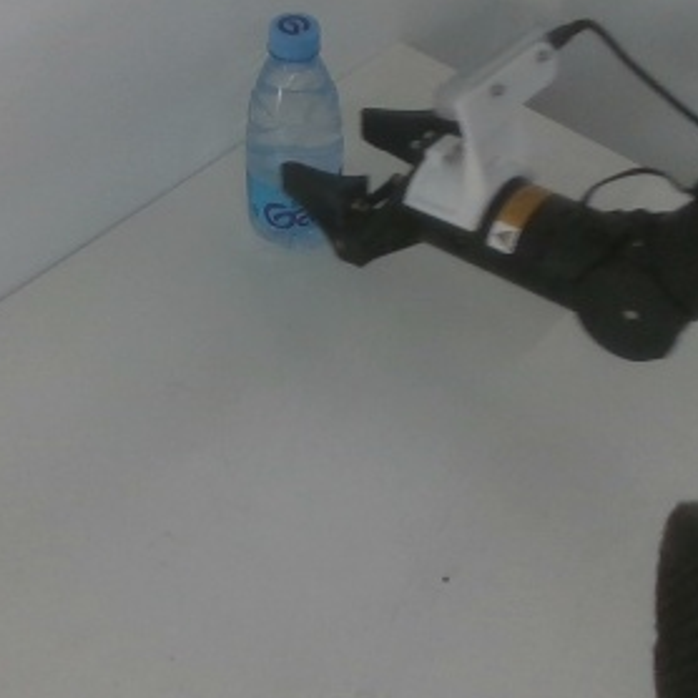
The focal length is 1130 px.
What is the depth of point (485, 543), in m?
0.636
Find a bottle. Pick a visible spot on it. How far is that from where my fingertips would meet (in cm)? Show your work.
Where the fingertips would meet: pixel (319, 585), depth ≈ 11.9 cm
Bottle: pixel (297, 119), depth ≈ 71.4 cm
Forward = object depth − fingertip depth = 71.4 − 11.9 = 59.5 cm
Right of the fingertips ≈ 0.5 cm
Down from the fingertips ≈ -15.0 cm
Straight-line distance = √(forward² + right² + down²) = √(59.5² + 0.5² + (-15.0)²) = 61.4 cm
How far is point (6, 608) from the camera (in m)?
0.617
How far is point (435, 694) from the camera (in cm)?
57.9
